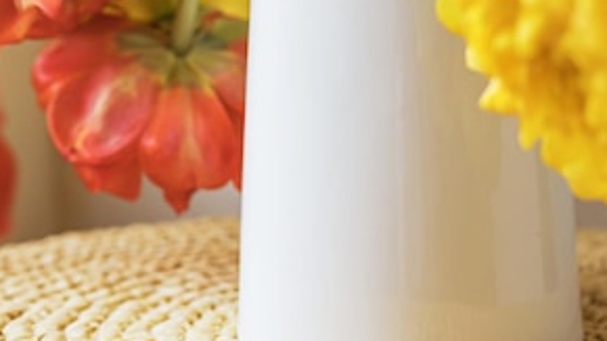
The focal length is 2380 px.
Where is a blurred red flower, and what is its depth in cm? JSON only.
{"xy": [147, 105], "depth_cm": 86.0}
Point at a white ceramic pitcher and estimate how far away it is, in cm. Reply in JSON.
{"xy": [384, 153], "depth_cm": 78.3}
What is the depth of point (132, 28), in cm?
89.3
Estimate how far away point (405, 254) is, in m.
0.78
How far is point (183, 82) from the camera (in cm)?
87.3
